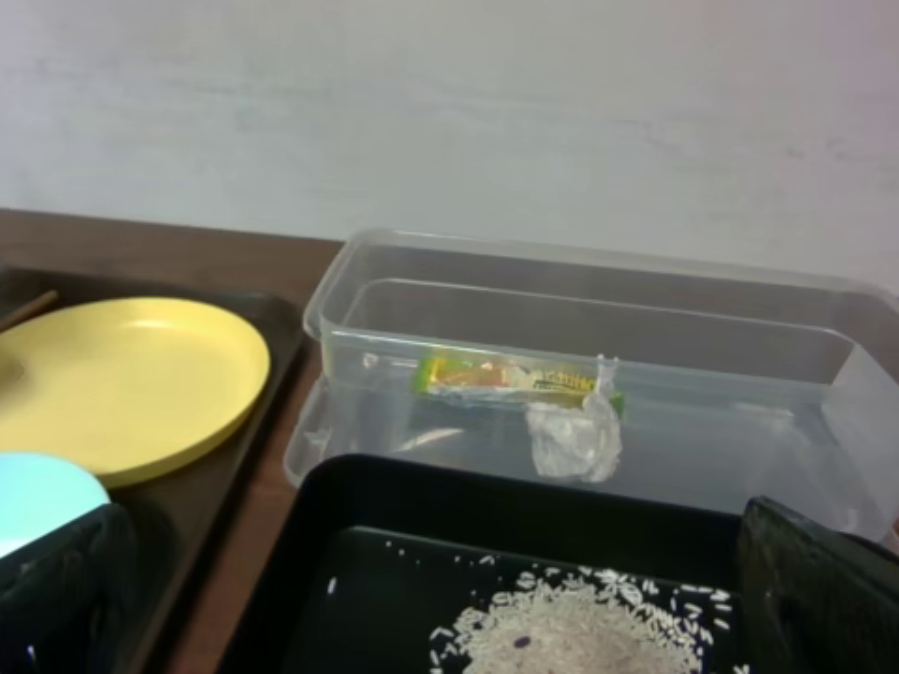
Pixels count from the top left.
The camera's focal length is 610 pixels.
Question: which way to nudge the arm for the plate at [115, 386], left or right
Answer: Left, as far as I can tell.

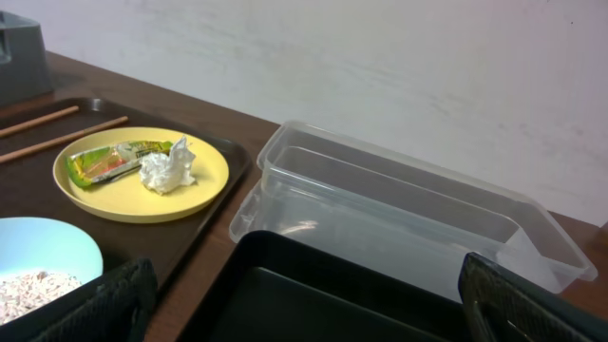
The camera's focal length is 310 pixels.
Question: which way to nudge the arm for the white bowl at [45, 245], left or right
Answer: Left, as far as I can tell.

